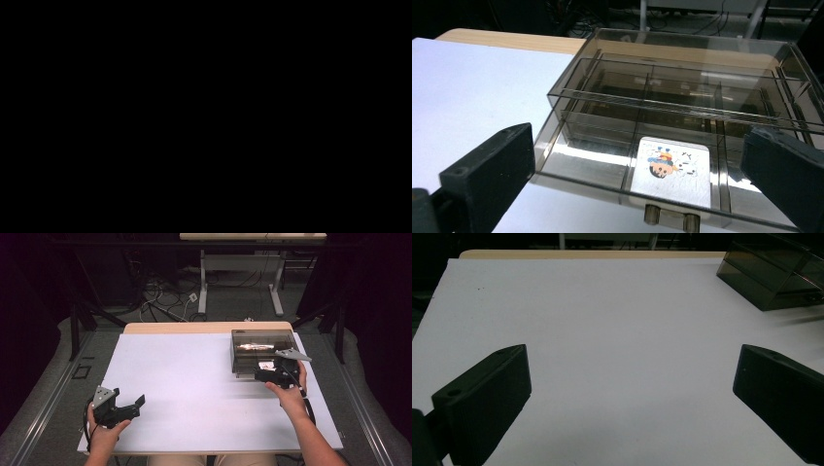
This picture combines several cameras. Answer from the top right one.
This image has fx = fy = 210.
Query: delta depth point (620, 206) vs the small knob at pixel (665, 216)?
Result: It's 84 mm deeper.
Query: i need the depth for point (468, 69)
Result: Point (468, 69) sits about 404 mm away.
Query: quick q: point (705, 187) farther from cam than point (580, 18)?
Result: No
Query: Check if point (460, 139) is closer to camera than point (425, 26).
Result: Yes
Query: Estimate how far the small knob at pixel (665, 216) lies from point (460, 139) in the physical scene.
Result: Looks like 294 mm.
